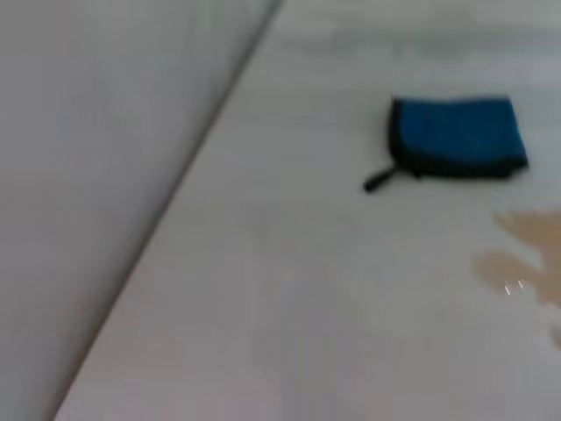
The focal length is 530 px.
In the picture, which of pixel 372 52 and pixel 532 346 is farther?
pixel 372 52

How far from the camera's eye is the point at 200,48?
59.0cm

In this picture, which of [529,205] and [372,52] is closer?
[529,205]

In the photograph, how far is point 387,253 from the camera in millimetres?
470

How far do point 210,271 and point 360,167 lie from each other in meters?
0.185

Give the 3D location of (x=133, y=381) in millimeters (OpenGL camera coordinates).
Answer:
(-114, -137, -434)

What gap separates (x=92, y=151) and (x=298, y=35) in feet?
1.289

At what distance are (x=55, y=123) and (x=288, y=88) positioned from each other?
326 millimetres

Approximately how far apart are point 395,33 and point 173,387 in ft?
1.715

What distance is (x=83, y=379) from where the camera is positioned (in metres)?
0.437

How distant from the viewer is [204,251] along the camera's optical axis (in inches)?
19.91

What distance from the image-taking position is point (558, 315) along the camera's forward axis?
41.3 cm

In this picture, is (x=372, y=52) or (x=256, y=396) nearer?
(x=256, y=396)

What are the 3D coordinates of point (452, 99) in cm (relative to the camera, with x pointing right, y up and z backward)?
(19.9, 12.7, -60.2)

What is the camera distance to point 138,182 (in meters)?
0.516

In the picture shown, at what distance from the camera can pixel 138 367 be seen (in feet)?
1.456

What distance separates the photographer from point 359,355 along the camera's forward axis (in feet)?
1.388
